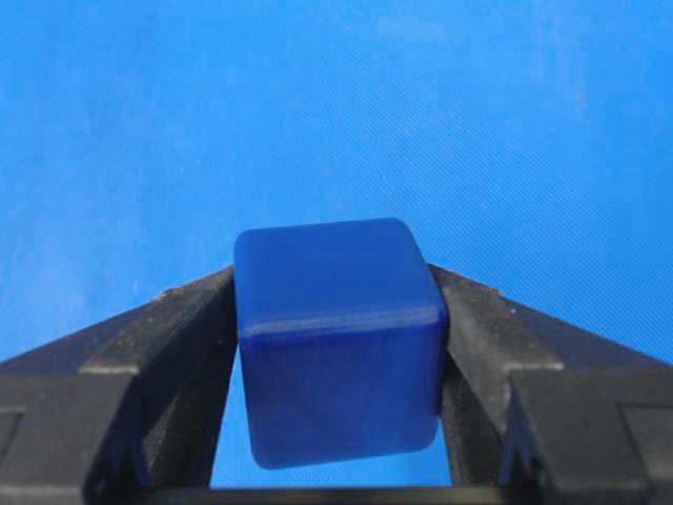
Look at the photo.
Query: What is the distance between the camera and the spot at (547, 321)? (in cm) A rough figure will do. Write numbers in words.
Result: Twelve centimetres.
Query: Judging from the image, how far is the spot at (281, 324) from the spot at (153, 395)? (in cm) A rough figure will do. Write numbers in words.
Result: Three centimetres.
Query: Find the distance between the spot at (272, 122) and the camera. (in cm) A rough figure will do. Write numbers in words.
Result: Twenty-six centimetres.
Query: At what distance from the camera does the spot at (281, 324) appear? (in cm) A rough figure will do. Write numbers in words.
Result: Eleven centimetres.
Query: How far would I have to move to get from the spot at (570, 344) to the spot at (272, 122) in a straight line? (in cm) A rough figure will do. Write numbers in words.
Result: Eighteen centimetres.
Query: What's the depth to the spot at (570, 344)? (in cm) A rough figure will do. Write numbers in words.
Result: Ten centimetres.
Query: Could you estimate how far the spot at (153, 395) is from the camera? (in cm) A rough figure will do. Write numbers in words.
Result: Nine centimetres.
